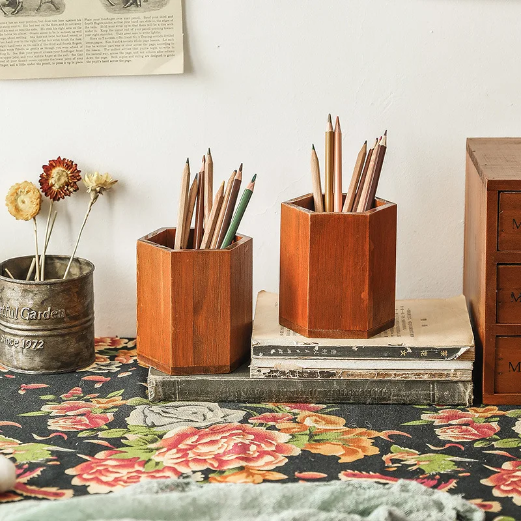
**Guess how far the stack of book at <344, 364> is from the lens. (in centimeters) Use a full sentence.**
The stack of book at <344, 364> is at a depth of 93.6 centimetres.

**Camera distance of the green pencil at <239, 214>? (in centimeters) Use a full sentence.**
Measured from the camera, the green pencil at <239, 214> is 94.2 centimetres away.

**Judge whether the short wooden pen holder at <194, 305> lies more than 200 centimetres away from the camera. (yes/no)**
no

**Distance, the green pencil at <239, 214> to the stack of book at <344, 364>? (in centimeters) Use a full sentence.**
The 3D distance between the green pencil at <239, 214> and the stack of book at <344, 364> comes to 13.9 centimetres.

